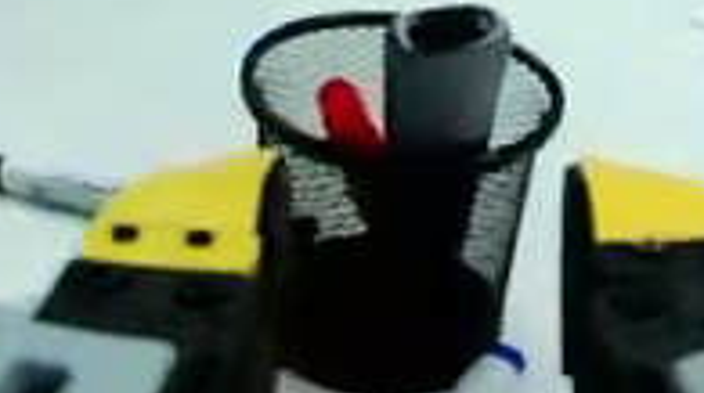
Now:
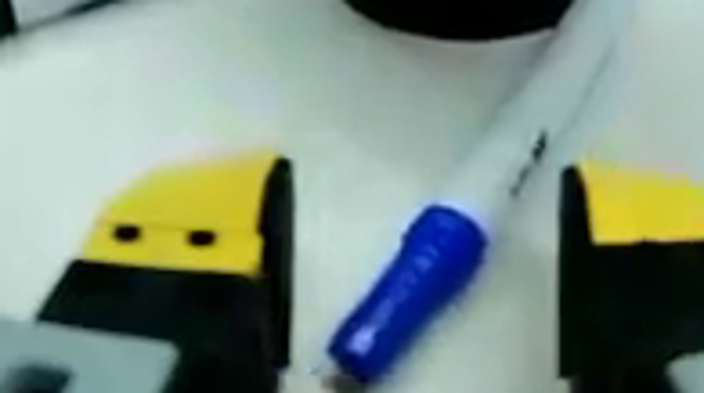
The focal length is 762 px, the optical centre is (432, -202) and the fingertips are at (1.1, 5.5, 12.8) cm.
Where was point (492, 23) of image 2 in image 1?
[401, 379]
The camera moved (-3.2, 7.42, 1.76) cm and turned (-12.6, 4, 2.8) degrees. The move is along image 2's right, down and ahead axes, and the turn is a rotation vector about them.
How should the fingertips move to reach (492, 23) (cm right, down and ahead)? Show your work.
Match in image 1: (401, 379)
Lens distortion: too large to triangulate
Estimated depth ≈ 18.4 cm
Right of the camera ≈ 1.5 cm
Down from the camera ≈ 5.6 cm
From the fingertips = (right, down, depth) - fingertips = (1.5, 5.6, 18.4) - (1.1, 5.5, 12.8) = (0.4, 0.1, 5.6) cm
Between the fingers? no
